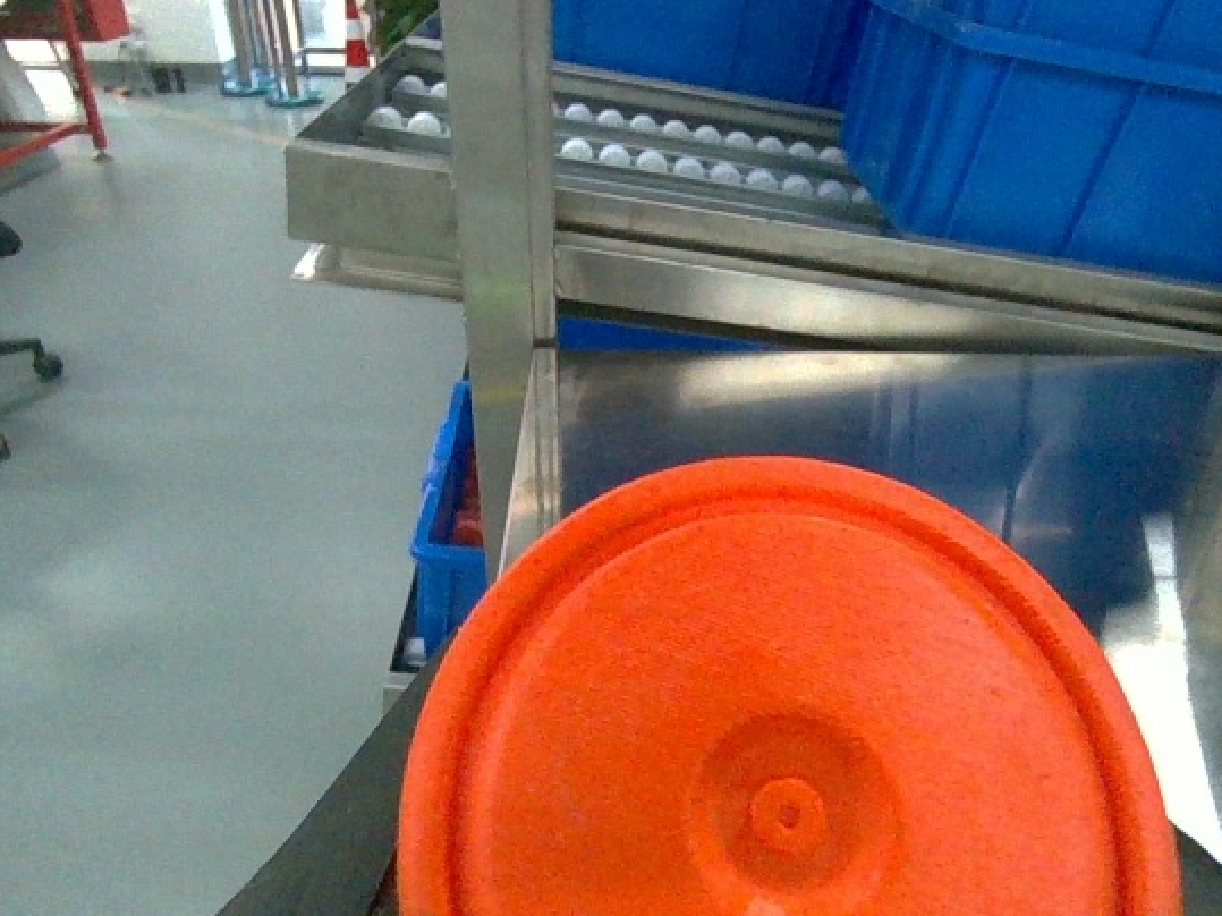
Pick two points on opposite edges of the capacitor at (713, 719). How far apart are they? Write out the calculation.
Real size ≈ 5.0 cm
Endpoints: (420, 719), (1132, 719)
Size in pixels = 1132 − 420 = 712 px
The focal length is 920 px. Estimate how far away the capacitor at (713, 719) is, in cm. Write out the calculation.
Depth = focal length × real size / size in pixels = 920 × 5.0 / 712 = 6.5 cm
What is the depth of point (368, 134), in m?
0.82
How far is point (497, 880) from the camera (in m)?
0.06
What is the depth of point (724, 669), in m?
0.06
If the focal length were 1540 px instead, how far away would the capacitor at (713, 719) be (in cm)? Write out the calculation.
Depth = focal length × real size / size in pixels = 1540 × 5.0 / 712 = 10.8 cm
